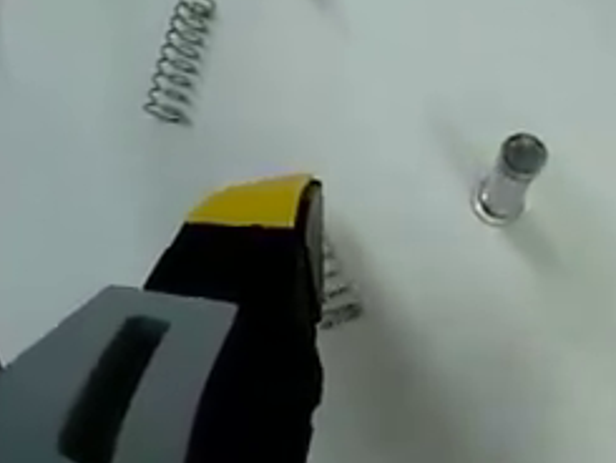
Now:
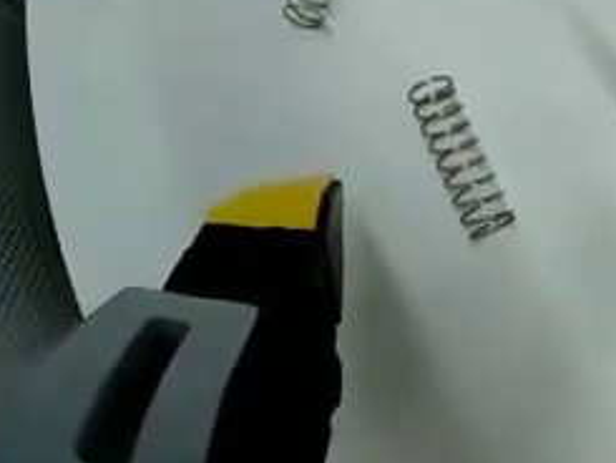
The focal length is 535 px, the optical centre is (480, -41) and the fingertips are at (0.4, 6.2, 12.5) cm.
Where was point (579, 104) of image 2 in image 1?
[434, 193]
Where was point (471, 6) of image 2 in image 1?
[323, 97]
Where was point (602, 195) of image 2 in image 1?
[459, 280]
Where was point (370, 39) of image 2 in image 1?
[230, 132]
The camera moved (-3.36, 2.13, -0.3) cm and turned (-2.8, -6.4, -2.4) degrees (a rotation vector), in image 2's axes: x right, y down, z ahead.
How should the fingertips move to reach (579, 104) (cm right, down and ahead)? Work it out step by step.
In image 1: (434, 193)
Lens distortion: too large to triangulate
Depth: about 16.8 cm
Right of the camera: about 3.2 cm
Down from the camera: about 4.7 cm
Offset = (right, down, depth) - fingertips = (3.2, 4.7, 16.8) - (0.4, 6.2, 12.5) = (2.8, -1.5, 4.3) cm
Between the fingers? no
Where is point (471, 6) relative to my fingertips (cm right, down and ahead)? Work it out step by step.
In image 1: (323, 97)
Lens distortion: too large to triangulate
Depth: about 19.0 cm
Right of the camera = (x - centre x) * depth / focal length = (471 - 480) * 19.0 / 535 = -0.3 cm
Down from the camera = (y - centre y) * depth / focal length = (6 - (-41)) * 19.0 / 535 = 1.7 cm
Offset = (right, down, depth) - fingertips = (-0.3, 1.7, 19.0) - (0.4, 6.2, 12.5) = (-0.7, -4.5, 6.5) cm
Between the fingers? no
